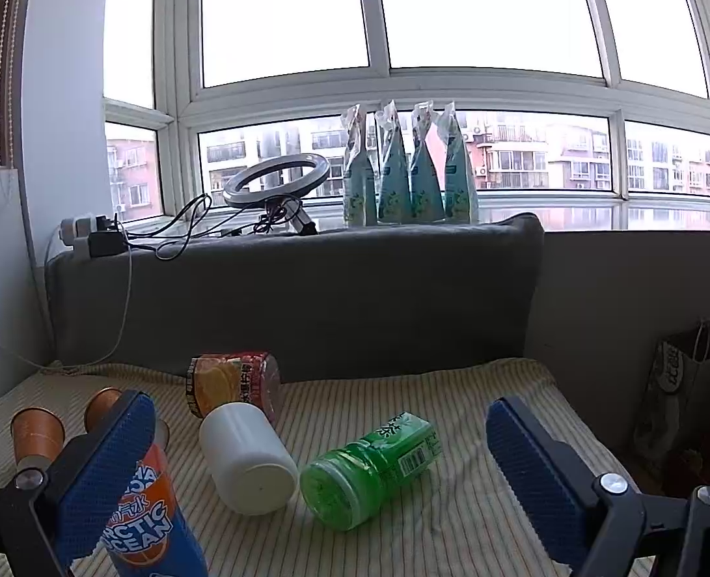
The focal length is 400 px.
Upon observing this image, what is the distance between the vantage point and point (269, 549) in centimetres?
25.7

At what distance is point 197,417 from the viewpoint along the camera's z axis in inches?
16.92

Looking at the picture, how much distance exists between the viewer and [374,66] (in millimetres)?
1150

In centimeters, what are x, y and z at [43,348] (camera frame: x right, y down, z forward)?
(-59.5, 12.1, 59.7)

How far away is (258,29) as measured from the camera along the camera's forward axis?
1132 millimetres

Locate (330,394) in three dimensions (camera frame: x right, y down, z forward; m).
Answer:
(-0.029, 0.134, 0.494)

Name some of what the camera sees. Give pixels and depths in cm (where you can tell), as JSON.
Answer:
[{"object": "paper bag", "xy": [686, 385]}, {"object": "white cup", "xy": [250, 460], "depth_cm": 28.2}]

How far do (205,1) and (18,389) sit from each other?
1.36 metres

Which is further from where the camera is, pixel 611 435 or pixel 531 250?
pixel 611 435

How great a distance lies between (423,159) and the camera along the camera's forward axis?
681 mm

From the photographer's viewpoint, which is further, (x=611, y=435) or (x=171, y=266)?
(x=611, y=435)

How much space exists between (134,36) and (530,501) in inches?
56.87

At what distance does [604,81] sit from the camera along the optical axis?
1.13 meters

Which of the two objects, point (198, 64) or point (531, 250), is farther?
point (198, 64)

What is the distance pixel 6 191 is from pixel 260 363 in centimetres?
58.1

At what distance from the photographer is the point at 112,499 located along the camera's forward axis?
7.2 cm

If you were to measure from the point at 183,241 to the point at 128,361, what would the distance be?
222mm

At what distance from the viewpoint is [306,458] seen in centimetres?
37.7
